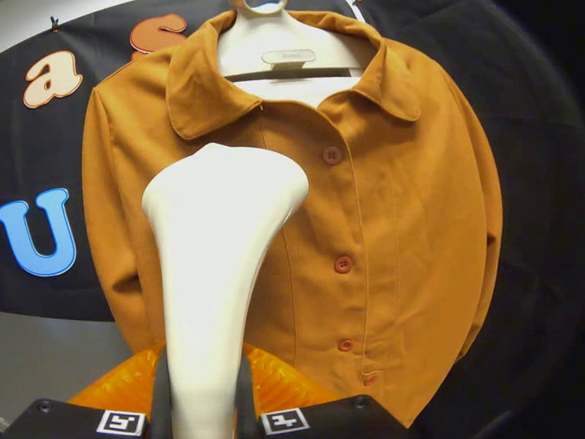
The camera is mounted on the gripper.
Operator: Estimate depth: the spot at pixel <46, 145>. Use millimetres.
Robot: 567 mm.
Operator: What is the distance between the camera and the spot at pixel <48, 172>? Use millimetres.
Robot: 585 mm.
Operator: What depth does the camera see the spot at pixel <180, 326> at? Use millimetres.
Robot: 106 mm.
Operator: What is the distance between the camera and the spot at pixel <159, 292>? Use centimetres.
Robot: 21.4 cm.
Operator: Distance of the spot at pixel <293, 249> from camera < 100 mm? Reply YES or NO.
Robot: NO.
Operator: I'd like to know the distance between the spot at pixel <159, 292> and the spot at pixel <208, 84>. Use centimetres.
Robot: 20.2 cm.
